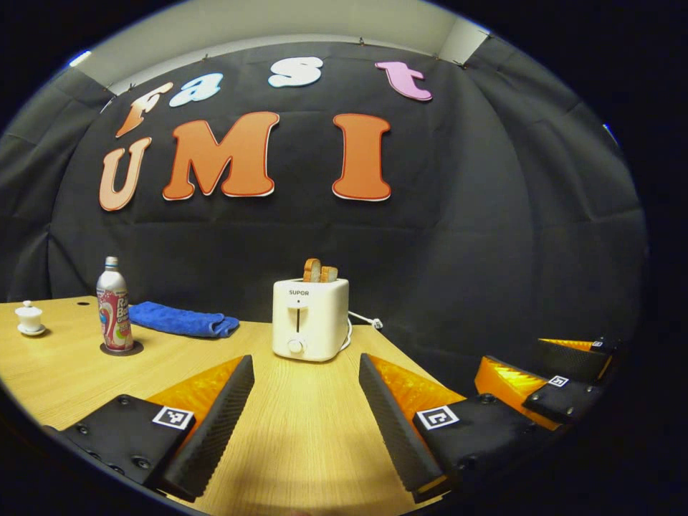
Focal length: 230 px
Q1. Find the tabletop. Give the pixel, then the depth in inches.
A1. (302, 430), 8.1 inches

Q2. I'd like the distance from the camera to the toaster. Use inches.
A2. 16.0 inches

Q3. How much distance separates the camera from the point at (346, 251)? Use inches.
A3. 25.1 inches

